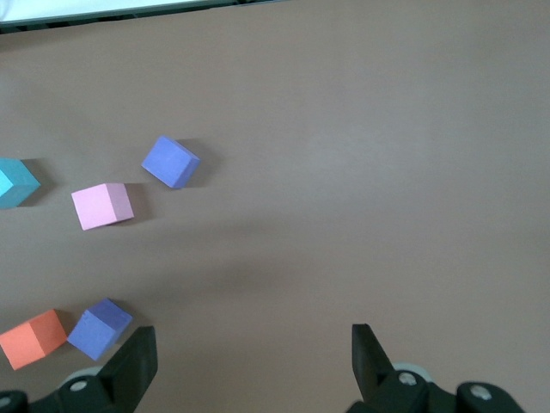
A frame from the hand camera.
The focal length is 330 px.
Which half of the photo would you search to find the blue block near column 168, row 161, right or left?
Left.
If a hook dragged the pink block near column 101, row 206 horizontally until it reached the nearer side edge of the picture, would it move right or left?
Left.
